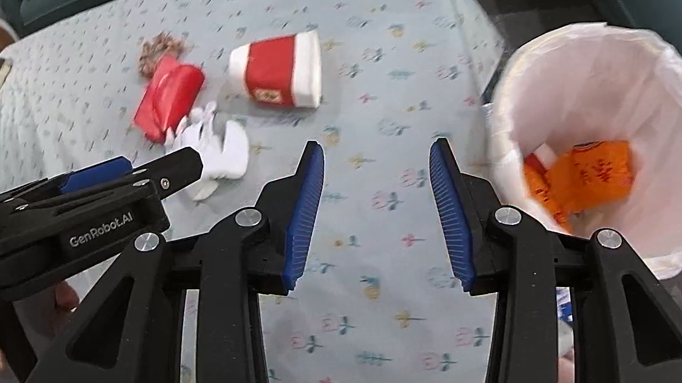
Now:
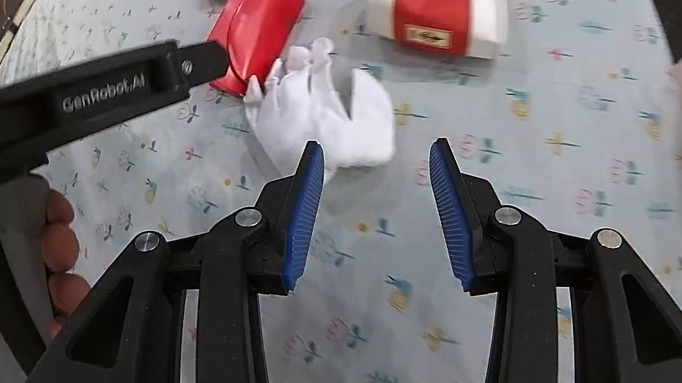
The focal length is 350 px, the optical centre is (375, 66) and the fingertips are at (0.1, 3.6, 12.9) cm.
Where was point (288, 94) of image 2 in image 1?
[185, 139]
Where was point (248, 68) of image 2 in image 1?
[166, 124]
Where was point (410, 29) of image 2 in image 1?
[257, 91]
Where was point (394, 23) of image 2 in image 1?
[247, 88]
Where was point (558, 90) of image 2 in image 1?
[362, 123]
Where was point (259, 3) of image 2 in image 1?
[174, 80]
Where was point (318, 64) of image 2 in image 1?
[207, 119]
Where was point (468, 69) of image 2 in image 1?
[301, 115]
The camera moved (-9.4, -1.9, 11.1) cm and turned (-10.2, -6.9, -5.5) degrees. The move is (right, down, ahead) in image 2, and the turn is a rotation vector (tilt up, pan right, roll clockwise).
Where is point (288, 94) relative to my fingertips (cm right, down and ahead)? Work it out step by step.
Same point in image 1: (185, 139)
Lens distortion: too large to triangulate
Depth ~ 20.6 cm
Right of the camera ~ -5.3 cm
Down from the camera ~ 1.7 cm
From the fingertips = (right, down, depth) - fingertips = (-5.3, 1.7, 20.6) - (0.1, 3.6, 12.9) = (-5.4, -1.9, 7.7) cm
Would the fingertips close on that exact spot? no
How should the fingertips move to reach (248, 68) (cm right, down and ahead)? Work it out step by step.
Same point in image 1: (166, 124)
Lens distortion: too large to triangulate
Depth ~ 23.0 cm
Right of the camera ~ -8.8 cm
Down from the camera ~ 0.2 cm
From the fingertips = (right, down, depth) - fingertips = (-8.8, 0.2, 23.0) - (0.1, 3.6, 12.9) = (-8.9, -3.4, 10.1) cm
Would the fingertips close on that exact spot? no
